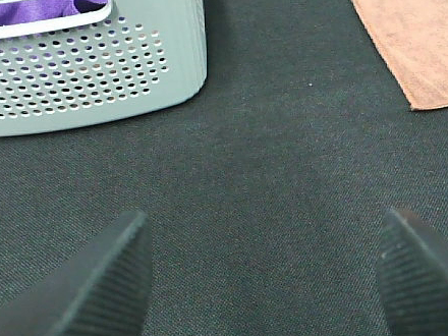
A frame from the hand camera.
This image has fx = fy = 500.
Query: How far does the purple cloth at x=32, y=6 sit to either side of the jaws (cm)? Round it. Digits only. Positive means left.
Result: +16
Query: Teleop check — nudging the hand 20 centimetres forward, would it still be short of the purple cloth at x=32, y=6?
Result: yes
